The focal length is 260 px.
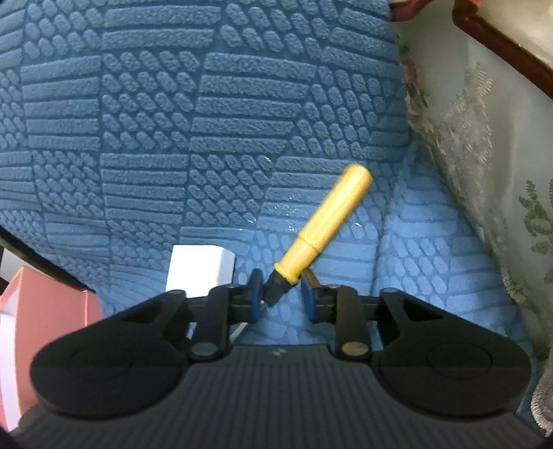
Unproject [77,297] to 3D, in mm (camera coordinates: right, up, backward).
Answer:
(-225, -92, -208)

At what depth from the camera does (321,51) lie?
109 millimetres

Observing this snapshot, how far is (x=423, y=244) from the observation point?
151 millimetres

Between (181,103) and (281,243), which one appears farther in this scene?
(281,243)

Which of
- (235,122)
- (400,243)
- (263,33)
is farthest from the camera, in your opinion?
(400,243)

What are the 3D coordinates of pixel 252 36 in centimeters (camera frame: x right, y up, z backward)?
(-1.3, 8.3, -9.8)

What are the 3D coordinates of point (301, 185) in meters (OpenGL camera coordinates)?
(0.014, 0.019, -0.166)

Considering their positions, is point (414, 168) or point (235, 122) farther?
point (414, 168)

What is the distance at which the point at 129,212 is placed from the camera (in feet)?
0.500

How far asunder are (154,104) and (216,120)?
1.37 inches

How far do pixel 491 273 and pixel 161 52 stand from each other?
0.230 m

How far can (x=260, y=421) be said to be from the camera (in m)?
0.036

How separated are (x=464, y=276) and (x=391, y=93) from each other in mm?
126

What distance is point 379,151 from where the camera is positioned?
159 mm

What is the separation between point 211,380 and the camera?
1.81 inches

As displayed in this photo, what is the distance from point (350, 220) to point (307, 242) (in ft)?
0.154

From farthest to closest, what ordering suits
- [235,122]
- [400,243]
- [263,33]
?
[400,243]
[235,122]
[263,33]

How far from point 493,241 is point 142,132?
0.216m

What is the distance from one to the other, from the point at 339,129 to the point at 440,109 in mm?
67

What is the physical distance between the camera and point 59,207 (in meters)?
0.135

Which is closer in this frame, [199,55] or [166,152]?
[199,55]

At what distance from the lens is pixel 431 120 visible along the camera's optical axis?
140mm

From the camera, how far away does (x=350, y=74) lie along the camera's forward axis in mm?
121
